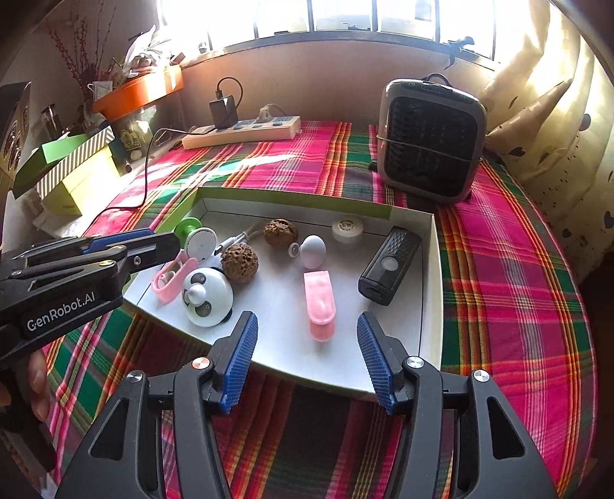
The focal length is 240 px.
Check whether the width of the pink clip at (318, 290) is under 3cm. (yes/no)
Yes

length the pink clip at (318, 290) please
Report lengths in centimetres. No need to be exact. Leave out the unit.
5

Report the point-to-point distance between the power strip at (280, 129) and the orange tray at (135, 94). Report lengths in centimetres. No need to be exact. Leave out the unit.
38

